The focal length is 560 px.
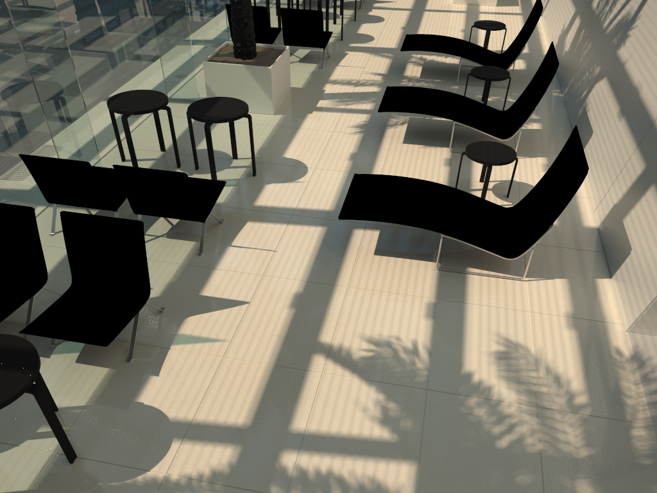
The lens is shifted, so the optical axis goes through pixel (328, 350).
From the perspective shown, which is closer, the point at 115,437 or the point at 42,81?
the point at 115,437

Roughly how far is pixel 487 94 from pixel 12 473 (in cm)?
756

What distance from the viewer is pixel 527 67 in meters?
9.79

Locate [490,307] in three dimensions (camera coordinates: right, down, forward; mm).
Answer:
(1456, -391, 5029)

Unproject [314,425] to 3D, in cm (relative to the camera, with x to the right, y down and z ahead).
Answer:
(-10, 54, 403)

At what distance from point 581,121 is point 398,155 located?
2.63 metres

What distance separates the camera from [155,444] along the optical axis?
3.90m

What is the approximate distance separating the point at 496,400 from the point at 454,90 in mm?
6561

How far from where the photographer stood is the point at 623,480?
3735 mm

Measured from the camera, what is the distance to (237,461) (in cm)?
380

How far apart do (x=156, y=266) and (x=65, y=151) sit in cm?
201

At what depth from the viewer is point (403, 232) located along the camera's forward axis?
19.3 ft

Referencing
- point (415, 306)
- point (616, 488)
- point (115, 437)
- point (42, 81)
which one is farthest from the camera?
point (42, 81)

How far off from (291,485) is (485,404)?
62.5 inches

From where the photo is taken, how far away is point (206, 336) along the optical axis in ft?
15.4

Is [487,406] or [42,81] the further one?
[42,81]

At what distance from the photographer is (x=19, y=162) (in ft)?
18.5

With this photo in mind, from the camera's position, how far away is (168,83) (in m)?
8.32

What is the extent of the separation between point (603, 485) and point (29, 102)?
246 inches

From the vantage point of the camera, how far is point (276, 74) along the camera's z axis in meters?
7.96

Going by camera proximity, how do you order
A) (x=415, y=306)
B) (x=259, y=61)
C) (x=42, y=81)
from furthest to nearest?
(x=259, y=61), (x=42, y=81), (x=415, y=306)

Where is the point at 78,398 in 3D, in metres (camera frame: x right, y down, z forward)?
(-1.87, 0.36, 4.19)

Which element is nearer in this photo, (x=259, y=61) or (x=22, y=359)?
(x=22, y=359)
